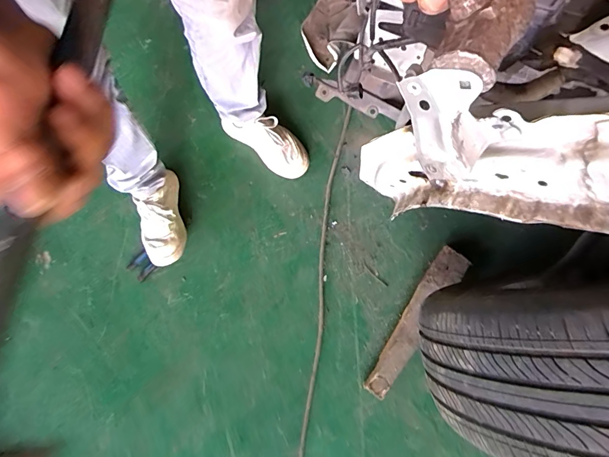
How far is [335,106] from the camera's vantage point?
3.466ft

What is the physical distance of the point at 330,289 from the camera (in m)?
0.938

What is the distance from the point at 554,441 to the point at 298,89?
95.7cm

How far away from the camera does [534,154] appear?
28.5 cm

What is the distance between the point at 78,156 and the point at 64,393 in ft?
2.845

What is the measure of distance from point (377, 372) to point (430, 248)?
32.5 centimetres

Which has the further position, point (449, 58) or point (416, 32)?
point (416, 32)

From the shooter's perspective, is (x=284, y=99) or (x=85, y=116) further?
(x=284, y=99)

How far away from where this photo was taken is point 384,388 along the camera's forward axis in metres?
0.843

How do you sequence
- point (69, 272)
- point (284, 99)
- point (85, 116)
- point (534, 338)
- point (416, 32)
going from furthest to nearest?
point (284, 99), point (69, 272), point (534, 338), point (416, 32), point (85, 116)

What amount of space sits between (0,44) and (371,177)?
40.0 centimetres

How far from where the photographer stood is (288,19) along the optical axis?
116.0 centimetres

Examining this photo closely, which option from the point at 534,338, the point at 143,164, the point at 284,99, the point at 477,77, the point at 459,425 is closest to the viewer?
the point at 477,77

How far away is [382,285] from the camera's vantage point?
36.74 inches

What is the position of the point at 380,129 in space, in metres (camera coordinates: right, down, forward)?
(0.202, -0.266, 1.032)

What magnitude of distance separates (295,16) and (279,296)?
0.836 m

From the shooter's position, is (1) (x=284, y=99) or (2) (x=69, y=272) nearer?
(2) (x=69, y=272)

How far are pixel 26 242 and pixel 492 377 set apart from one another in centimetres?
47.9

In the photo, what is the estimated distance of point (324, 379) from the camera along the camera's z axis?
2.889 ft

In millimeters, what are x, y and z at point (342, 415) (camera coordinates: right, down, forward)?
(86, 419, 864)

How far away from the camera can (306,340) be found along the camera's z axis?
0.908 m

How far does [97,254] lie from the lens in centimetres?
96.7

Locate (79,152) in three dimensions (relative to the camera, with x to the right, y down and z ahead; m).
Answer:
(-0.128, -0.043, 0.219)
